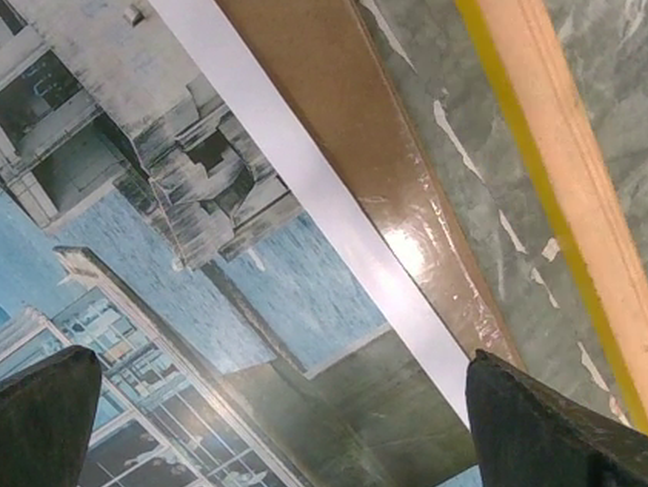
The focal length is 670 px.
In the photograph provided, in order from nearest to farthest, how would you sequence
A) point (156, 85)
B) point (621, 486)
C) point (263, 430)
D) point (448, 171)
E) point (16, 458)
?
1. point (621, 486)
2. point (16, 458)
3. point (156, 85)
4. point (448, 171)
5. point (263, 430)

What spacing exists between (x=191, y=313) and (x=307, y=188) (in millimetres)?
54

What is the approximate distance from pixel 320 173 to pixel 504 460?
0.10 m

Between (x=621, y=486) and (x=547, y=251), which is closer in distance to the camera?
(x=621, y=486)

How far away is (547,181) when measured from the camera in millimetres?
208

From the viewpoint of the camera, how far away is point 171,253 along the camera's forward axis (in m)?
0.20

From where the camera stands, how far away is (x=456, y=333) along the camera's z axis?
0.22 m

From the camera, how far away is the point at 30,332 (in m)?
0.20

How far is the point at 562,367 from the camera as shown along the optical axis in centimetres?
23.1

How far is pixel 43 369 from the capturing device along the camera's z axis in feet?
0.40

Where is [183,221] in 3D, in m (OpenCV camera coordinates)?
(-0.042, -0.006, 0.197)

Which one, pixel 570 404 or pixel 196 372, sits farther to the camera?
pixel 196 372

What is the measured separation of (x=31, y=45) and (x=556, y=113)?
5.86 inches

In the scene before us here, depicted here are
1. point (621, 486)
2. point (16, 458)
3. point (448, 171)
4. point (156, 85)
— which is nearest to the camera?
point (621, 486)

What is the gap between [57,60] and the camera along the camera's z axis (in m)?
0.18

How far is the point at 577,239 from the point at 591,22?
6.5 centimetres

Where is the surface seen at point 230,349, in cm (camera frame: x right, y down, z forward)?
(-3.0, 3.4, 21.3)

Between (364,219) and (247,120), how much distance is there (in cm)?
4.5

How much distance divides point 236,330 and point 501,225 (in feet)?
0.30

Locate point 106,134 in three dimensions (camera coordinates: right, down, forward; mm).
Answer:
(-61, -30, 187)

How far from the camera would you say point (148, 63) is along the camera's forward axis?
7.14 inches

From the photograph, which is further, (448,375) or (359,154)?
(448,375)

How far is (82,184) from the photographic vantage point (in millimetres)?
191
